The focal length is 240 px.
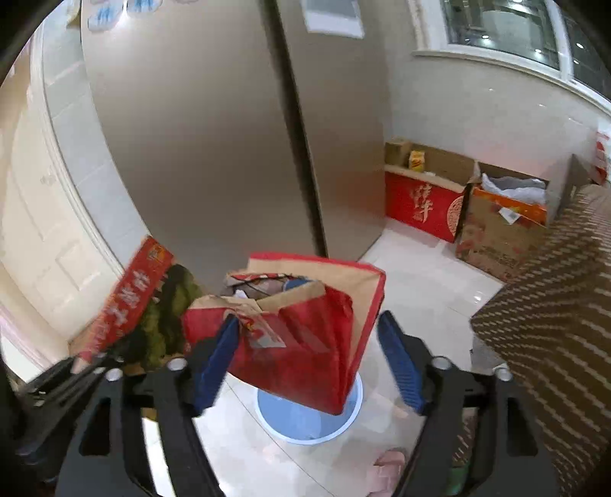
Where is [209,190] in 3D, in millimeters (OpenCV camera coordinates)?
(-214, -142, 466)

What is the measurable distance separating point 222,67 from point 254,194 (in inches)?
12.56

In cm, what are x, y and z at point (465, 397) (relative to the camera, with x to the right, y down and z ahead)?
(5.5, 4.9, 5.7)

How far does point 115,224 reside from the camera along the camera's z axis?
866 millimetres

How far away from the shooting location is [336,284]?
11.1cm

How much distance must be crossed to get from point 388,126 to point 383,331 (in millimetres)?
1363

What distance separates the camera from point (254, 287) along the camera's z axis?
12.3 centimetres

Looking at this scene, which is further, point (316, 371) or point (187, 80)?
point (187, 80)

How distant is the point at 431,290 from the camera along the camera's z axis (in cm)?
88.0

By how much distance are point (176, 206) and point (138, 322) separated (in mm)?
344

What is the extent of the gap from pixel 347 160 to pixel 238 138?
0.416 meters

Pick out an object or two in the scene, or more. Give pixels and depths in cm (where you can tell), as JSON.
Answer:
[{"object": "red carton", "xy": [424, 207], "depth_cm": 105.3}, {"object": "pale tile floor", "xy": [420, 275], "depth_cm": 94.8}, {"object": "open cardboard box", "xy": [504, 222], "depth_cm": 69.0}, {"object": "tall beige refrigerator", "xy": [229, 134], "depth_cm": 43.8}, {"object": "crumpled red paper bag", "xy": [306, 337], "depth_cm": 9.8}, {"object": "pink slipper", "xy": [386, 465]}]

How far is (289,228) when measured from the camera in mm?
688

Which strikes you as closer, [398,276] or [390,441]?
[390,441]

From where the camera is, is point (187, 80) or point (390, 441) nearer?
point (187, 80)

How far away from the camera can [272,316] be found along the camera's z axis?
10.3 cm

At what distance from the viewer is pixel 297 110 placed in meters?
0.551

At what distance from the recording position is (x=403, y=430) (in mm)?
525
